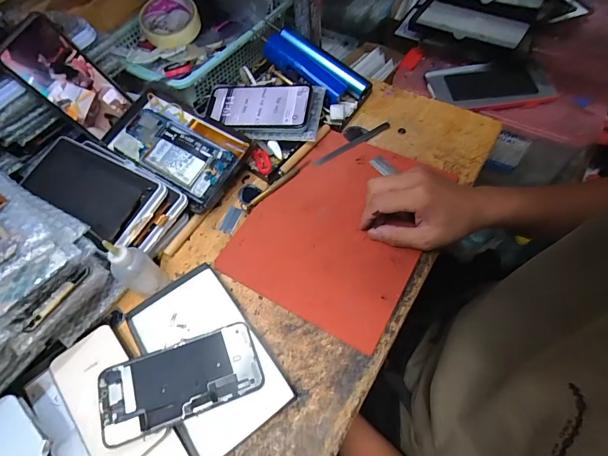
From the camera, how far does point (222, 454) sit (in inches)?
12.78

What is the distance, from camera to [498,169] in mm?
641

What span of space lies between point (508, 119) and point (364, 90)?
21.8 cm

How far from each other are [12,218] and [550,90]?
711 mm

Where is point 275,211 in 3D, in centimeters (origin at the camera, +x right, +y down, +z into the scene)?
(-3.6, -2.0, 45.8)

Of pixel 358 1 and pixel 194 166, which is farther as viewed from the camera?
pixel 358 1

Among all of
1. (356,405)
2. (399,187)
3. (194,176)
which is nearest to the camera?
(356,405)

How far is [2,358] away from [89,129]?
28.5 cm

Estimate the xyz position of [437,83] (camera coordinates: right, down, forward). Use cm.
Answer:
(21.9, -23.7, 60.7)

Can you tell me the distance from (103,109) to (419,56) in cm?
51.1

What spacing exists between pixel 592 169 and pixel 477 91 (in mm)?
280

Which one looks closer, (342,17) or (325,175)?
(325,175)

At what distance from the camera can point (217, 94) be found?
526 millimetres

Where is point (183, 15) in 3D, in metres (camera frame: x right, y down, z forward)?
(-0.197, -0.347, 0.604)

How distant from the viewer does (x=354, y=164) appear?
49.2cm

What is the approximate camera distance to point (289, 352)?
37.7 centimetres

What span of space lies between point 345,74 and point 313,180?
178 mm

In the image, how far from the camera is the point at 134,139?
1.550 feet

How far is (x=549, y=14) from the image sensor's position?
0.640 meters

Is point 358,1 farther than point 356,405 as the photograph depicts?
Yes

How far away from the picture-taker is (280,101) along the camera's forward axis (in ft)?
1.643

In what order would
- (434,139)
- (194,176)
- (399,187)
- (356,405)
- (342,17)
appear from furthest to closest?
1. (342,17)
2. (434,139)
3. (194,176)
4. (399,187)
5. (356,405)

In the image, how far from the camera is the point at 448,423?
391 millimetres
